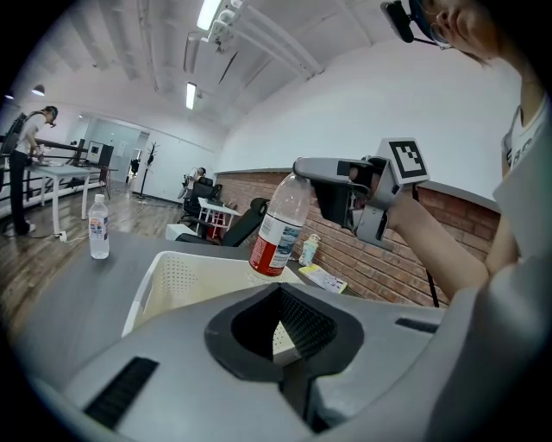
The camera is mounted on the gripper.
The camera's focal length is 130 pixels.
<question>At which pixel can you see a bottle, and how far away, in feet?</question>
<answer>(278, 229), 0.6 feet</answer>
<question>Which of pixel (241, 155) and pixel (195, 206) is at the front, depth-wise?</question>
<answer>Pixel (241, 155) sits closer.</answer>
